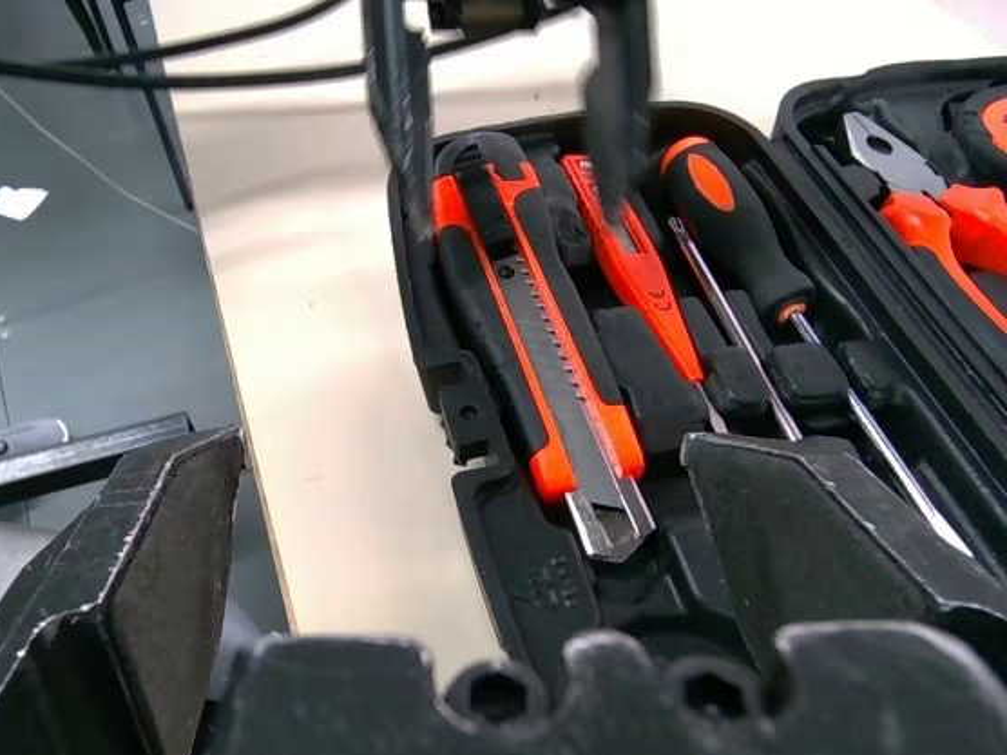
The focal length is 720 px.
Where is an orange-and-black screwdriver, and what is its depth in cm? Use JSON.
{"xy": [522, 317], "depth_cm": 21.1}
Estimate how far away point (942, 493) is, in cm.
19.0
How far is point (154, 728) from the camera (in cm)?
6.5
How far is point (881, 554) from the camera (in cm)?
6.3
